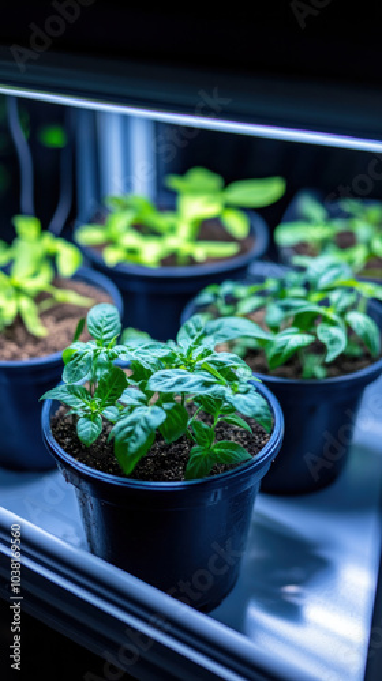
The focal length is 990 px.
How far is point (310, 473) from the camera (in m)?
0.686
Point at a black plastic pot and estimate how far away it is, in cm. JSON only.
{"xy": [169, 519], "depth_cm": 55.0}
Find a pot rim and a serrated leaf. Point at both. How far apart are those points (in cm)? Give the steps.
Pot rim: pixel (178, 484), depth ≈ 53.1 cm
Serrated leaf: pixel (180, 382), depth ≈ 52.8 cm
Difference in the image plane ≈ 5.5 cm
Depth difference = 53.1 − 52.8 = 0.3 cm
Straight-line distance = √(difference in the image plane² + depth difference²) = √(5.5² + 0.3²) = 5.5 cm
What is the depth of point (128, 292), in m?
0.815
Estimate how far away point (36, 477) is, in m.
0.704
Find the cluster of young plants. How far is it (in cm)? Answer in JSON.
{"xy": [161, 388], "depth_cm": 52.2}
